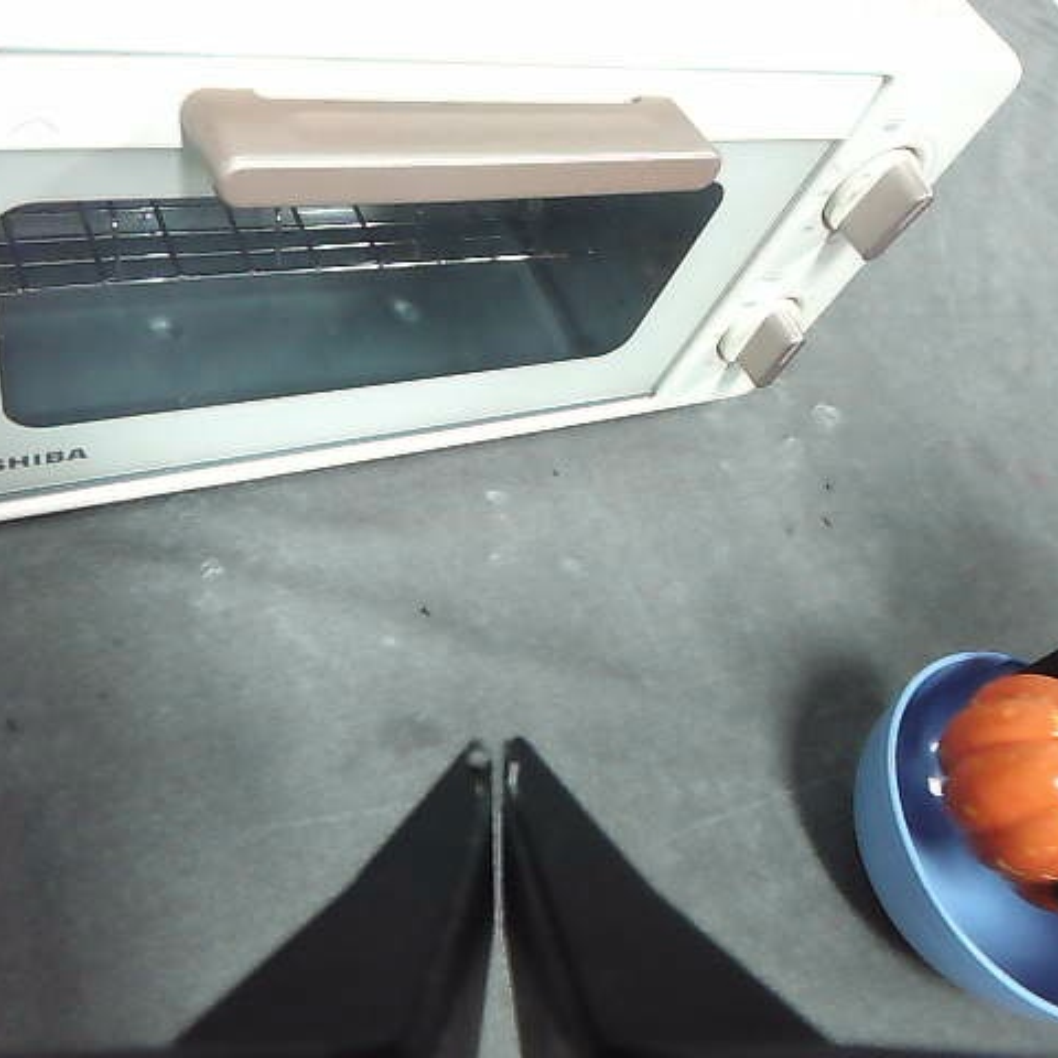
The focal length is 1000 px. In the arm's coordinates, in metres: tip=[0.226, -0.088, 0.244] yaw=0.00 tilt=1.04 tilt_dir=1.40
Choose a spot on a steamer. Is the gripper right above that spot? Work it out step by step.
Steamer: pixel (329, 265)
Spot straight below the gripper: below the picture
Offset right in the picture ≈ -0.028 m
Offset up in the picture ≈ 0.289 m
Picture right, in the arm's axes = (cos(yaw), sin(yaw)) = (cos(0.00), sin(0.00)) = (1.000, 0.000)
Picture up, in the arm's axes = (-sin(yaw), cos(yaw)) = (0.000, 1.000)
Move = offset right × picture right + offset up × picture up = -0.028 × (1.000, 0.000) + 0.289 × (0.000, 1.000) = (-0.028, 0.289) m
Target = tip + move = (0.226, -0.088) + (-0.028, 0.289) = (0.198, 0.201) m
Distance to move = √((-0.028)² + 0.289²) = 0.290 m
Lined up (within 0.02 m)? 0.290 ≥ 0.02, so no
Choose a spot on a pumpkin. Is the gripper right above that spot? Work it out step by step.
Pumpkin: pixel (1045, 779)
Spot straight below the gripper: below the picture
Offset right in the picture ≈ 0.226 m
Offset up in the picture ≈ 0.084 m
Picture right, in the arm's axes = (cos(yaw), sin(yaw)) = (cos(0.00), sin(0.00)) = (1.000, 0.000)
Picture up, in the arm's axes = (-sin(yaw), cos(yaw)) = (0.000, 1.000)
Move = offset right × picture right + offset up × picture up = 0.226 × (1.000, 0.000) + 0.084 × (0.000, 1.000) = (0.226, 0.084) m
Target = tip + move = (0.226, -0.088) + (0.226, 0.084) = (0.452, -0.004) m
Distance to move = √(0.226² + 0.084²) = 0.241 m
Lined up (within 0.02 m)? 0.241 ≥ 0.02, so no
